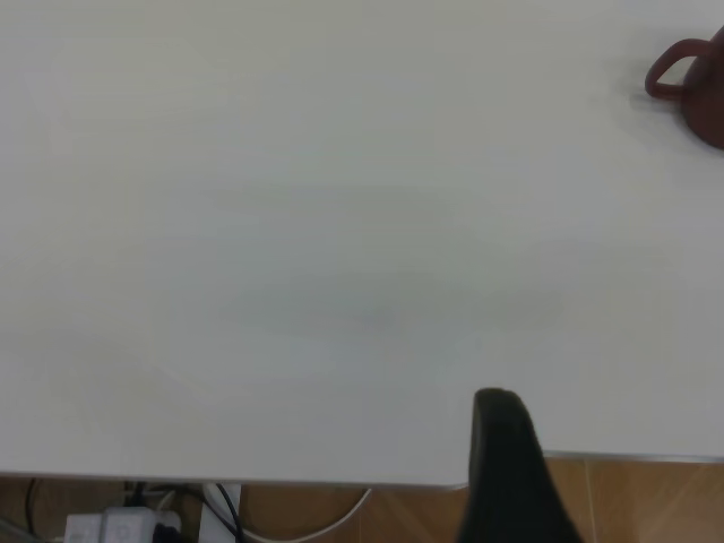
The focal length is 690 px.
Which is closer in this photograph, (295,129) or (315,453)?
(315,453)

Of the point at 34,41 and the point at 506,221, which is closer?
the point at 506,221

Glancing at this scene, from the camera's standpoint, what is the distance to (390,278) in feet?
1.705

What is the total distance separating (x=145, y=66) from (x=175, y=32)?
0.145 ft

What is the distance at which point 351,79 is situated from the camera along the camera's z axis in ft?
1.956

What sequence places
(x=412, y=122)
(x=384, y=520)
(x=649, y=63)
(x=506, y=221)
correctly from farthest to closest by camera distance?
(x=384, y=520) → (x=649, y=63) → (x=412, y=122) → (x=506, y=221)

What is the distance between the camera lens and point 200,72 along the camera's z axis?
59.1 centimetres

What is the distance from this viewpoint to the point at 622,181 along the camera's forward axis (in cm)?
56.6

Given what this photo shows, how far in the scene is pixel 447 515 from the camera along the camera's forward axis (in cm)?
158.9

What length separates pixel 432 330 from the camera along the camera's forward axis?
504 mm

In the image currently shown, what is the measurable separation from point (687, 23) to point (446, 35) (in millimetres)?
224

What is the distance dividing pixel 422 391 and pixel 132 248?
24.0 centimetres

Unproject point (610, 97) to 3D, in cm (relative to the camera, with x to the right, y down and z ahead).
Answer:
(20.7, -15.7, 60.1)

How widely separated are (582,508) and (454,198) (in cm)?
121.9

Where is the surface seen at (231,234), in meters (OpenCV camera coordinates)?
(-0.106, -0.035, 0.529)

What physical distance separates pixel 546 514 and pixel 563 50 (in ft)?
1.978

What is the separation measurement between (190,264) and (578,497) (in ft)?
4.270

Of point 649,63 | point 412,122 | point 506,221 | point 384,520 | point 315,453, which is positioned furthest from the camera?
point 384,520

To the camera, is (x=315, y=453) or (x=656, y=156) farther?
(x=656, y=156)

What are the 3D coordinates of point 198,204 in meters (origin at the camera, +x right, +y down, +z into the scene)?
(-0.133, -0.059, 0.539)

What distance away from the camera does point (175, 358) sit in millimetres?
487

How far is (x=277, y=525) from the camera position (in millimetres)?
1575

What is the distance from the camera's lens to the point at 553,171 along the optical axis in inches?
22.32
